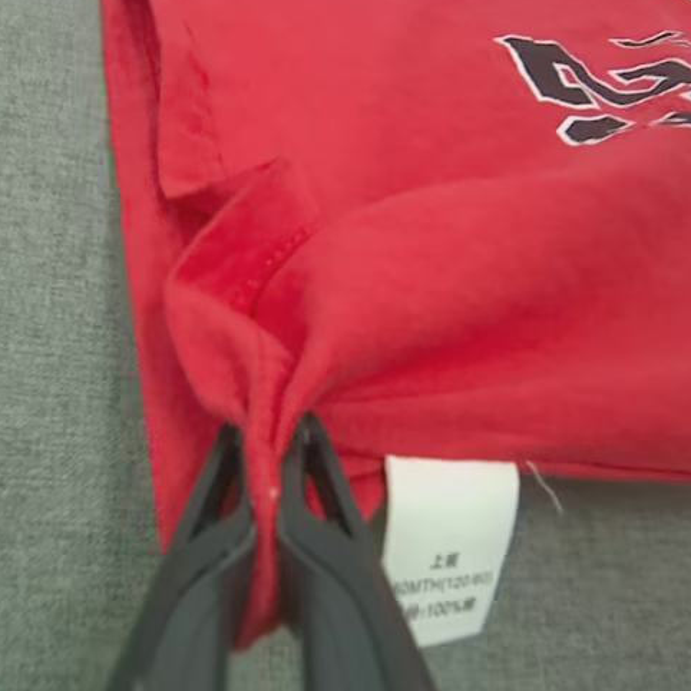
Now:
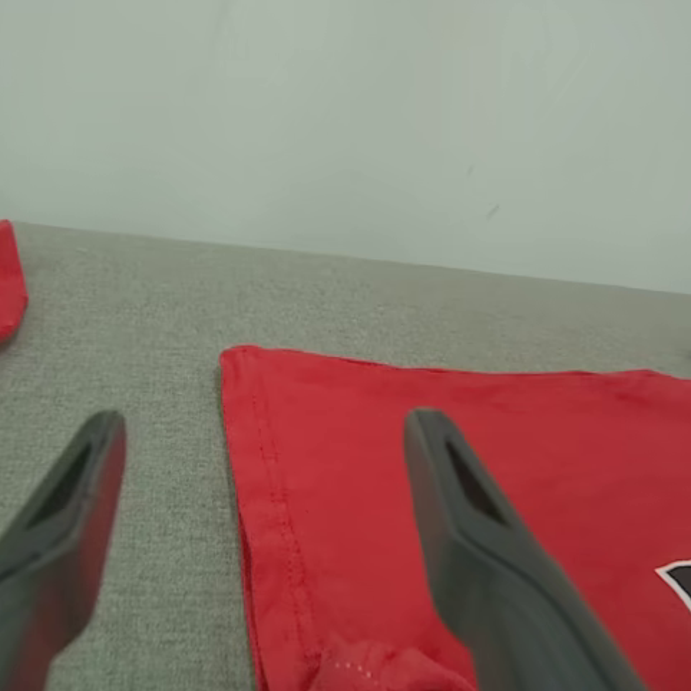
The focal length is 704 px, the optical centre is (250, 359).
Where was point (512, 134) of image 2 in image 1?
out of view
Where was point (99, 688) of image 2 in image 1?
[43, 246]
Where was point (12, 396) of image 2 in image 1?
out of view
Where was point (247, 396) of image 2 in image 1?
out of view
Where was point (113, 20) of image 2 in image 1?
out of view
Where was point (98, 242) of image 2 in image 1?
out of view
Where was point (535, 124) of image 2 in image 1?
out of view
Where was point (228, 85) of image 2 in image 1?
out of view
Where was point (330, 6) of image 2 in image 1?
out of view
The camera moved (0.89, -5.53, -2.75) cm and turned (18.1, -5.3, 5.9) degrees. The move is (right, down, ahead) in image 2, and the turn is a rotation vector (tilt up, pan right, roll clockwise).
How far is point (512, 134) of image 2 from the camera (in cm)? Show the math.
Same point in image 1: out of view, so can't triangulate
Depth ≈ 58.6 cm
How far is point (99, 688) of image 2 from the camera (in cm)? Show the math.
Same point in image 1: (43, 246)
Lens distortion: small
Corrected for the turn = (43, 246) rotated by (-18.1, 5.3, -5.9) degrees = (113, 488)
Shift in y = 488 - 688 = -200 px
Pixels from centre = 488 - 359 = 129 px
Depth = (focal length × move down - pixels from centre × move ahead) / shift = (704 × (-5.53) - 129 × (-2.75)) / (-200) = (-3893.12 - (-354.75)) / (-200) = -3538.37 / (-200) = 17.7 cm
